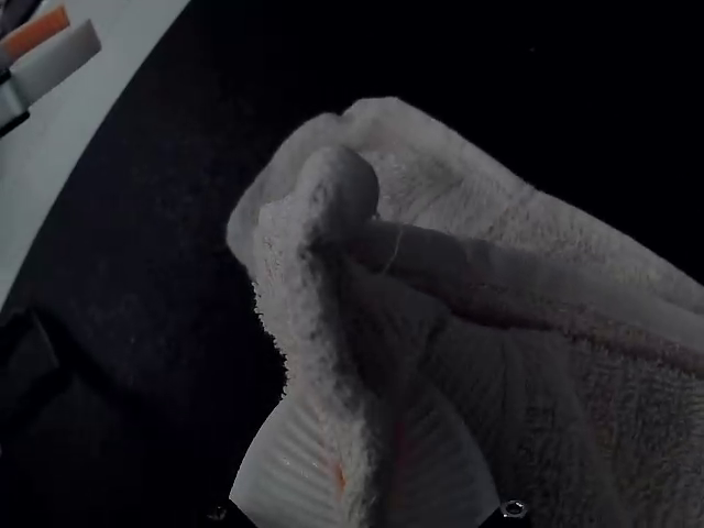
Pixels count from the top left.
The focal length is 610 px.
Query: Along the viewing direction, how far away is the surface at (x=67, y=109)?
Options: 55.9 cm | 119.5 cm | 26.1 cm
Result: 55.9 cm
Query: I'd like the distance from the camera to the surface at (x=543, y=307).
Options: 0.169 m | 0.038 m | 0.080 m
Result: 0.169 m
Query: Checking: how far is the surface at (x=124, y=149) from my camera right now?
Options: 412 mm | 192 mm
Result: 412 mm
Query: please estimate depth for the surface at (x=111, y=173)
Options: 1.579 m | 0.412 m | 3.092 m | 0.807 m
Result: 0.412 m
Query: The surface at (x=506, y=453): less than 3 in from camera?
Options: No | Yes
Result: No
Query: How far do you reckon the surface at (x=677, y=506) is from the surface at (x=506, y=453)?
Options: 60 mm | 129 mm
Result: 60 mm
